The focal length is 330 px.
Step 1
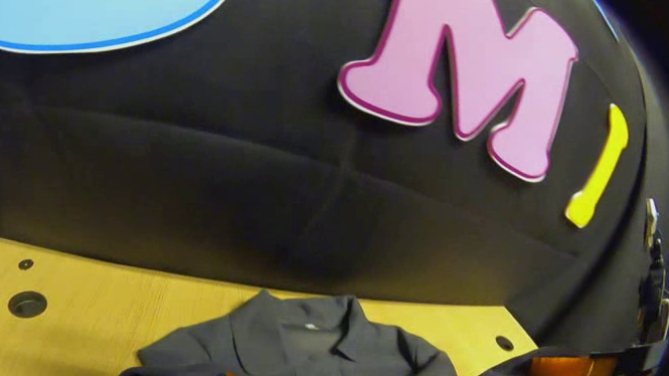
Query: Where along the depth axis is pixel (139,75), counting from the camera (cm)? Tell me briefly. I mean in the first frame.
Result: Its depth is about 23.4 cm.
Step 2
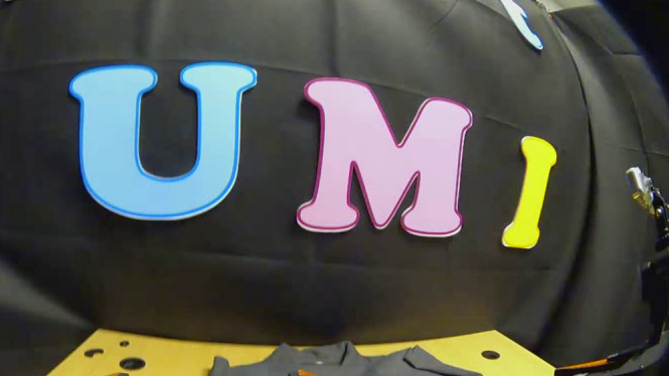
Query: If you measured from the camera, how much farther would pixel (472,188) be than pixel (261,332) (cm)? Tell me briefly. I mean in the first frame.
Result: Pixel (472,188) is farther by 5.4 cm.
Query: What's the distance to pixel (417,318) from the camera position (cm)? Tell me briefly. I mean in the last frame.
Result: Around 67.9 cm.
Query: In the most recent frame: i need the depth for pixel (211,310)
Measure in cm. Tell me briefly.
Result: Maybe 57.0 cm.
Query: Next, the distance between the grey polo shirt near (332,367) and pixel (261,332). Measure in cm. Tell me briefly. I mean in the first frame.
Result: Best guess: 10.5 cm.
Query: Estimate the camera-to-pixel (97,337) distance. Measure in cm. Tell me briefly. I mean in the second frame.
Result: It's about 49.3 cm away.
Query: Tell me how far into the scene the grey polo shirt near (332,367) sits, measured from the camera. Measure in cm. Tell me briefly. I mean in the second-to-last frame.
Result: 34.7 cm from the camera.
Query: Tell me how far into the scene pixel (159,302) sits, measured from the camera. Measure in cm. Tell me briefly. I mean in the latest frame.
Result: It's roughly 53.9 cm from the lens.
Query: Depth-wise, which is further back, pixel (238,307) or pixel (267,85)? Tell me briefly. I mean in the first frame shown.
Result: Pixel (238,307), it's more distant.
